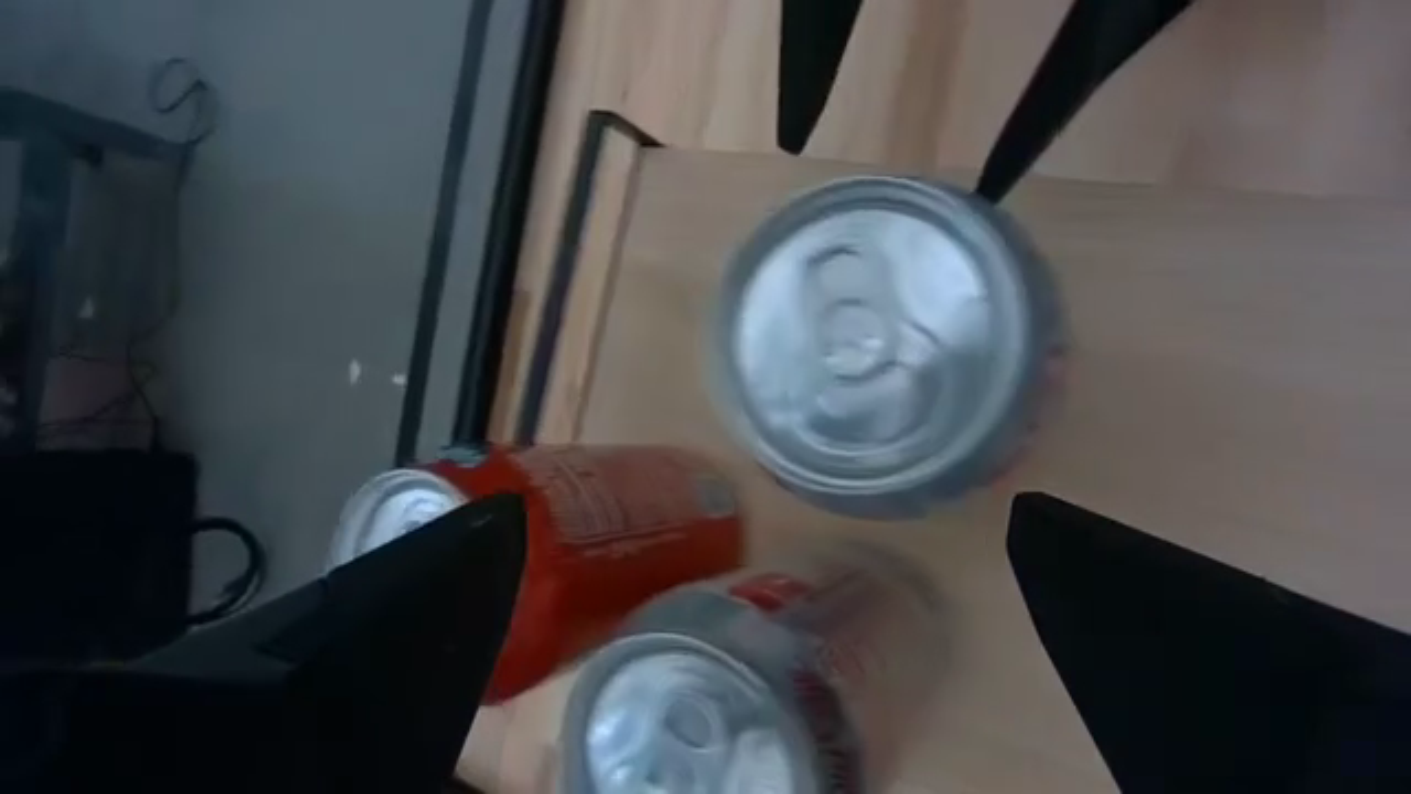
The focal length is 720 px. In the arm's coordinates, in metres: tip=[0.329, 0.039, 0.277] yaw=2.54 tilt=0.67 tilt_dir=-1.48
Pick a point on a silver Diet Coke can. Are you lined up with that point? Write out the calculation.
Silver Diet Coke can: at (752, 693)
Going straight down, the gripper lands at: (933, 518)
Offset right in the image ≈ -0.010 m
Offset up in the image ≈ -0.028 m
Image right, in the arm's axes = (cos(yaw), sin(yaw)) = (cos(2.54), sin(2.54)) = (-0.824, 0.566)
Image up, in the arm's axes = (-sin(yaw), cos(yaw)) = (-0.566, -0.824)
Move = offset right × image right + offset up × image up = -0.010 × (-0.824, 0.566) + (-0.028) × (-0.566, -0.824) = (0.024, 0.017) m
Goal = tip + move = (0.329, 0.039) + (0.024, 0.017) = (0.353, 0.056) m
Distance to move = √(0.024² + 0.017²) = 0.029 m
Lined up (within 0.02 m)? 0.029 ≥ 0.02, so no
